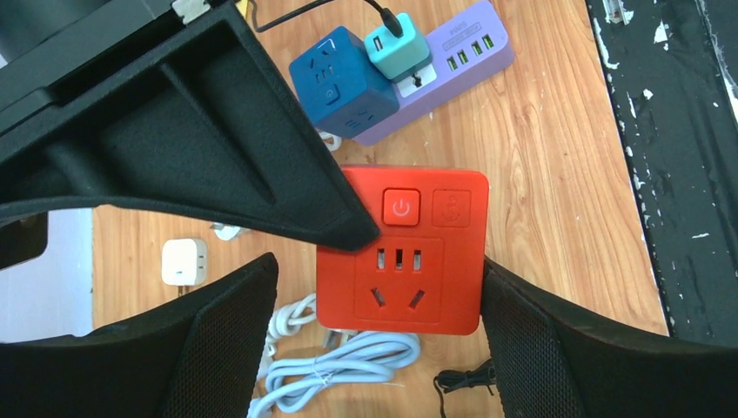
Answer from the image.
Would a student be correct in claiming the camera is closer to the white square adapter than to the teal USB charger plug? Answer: No
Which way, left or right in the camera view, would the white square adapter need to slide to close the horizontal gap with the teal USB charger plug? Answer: Right
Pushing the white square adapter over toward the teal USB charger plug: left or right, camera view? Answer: Right
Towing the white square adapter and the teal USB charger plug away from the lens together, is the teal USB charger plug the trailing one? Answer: Yes
